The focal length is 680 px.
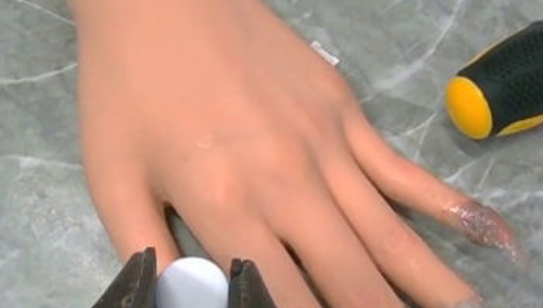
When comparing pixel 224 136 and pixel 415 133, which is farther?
pixel 415 133

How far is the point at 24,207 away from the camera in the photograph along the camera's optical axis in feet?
0.717

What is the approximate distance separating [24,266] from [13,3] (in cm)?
9.6

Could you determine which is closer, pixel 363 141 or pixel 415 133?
pixel 363 141

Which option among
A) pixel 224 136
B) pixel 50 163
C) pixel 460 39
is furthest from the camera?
pixel 460 39

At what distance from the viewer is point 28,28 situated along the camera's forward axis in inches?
9.43

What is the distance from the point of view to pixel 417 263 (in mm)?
201

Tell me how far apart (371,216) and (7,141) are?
12.4 cm

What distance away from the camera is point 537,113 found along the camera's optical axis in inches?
8.48

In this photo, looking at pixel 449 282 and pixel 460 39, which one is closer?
pixel 449 282

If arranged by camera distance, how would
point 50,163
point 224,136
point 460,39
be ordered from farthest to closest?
point 460,39 > point 50,163 > point 224,136

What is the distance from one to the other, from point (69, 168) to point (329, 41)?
0.100 m

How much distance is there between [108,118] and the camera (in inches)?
7.89

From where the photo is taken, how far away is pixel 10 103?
0.230m

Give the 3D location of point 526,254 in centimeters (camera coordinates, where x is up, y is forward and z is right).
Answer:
(-3.2, 22.3, 8.1)

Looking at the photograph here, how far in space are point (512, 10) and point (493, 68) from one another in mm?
49

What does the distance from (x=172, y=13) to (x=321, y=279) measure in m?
0.089

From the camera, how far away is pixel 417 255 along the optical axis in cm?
20.2

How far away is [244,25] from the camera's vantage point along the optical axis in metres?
0.208

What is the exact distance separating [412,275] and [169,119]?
0.276 feet

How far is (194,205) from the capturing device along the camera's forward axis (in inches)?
7.60

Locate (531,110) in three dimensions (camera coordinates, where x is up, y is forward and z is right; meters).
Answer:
(0.013, 0.213, 0.078)

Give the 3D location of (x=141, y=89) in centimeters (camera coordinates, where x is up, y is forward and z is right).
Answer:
(1.9, 19.9, -3.9)
